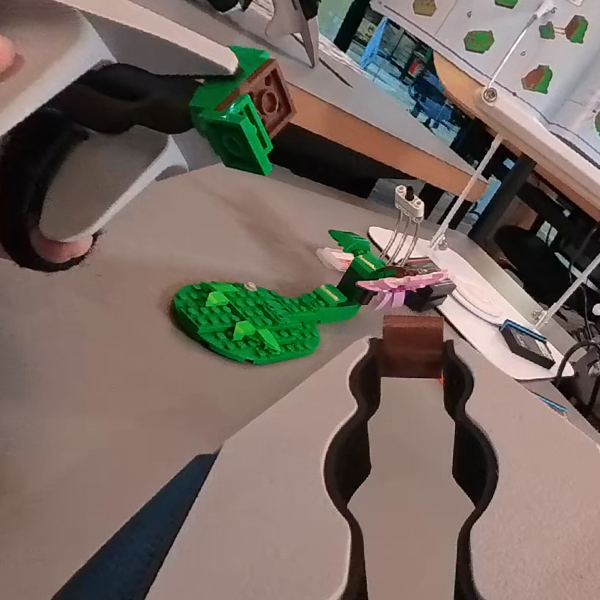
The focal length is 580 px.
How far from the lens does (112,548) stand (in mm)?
81

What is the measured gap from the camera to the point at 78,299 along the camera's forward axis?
298 millimetres

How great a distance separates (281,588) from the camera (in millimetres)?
70

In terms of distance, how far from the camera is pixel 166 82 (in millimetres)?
219

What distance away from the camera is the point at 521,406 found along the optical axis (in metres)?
0.10

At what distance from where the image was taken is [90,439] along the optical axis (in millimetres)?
230
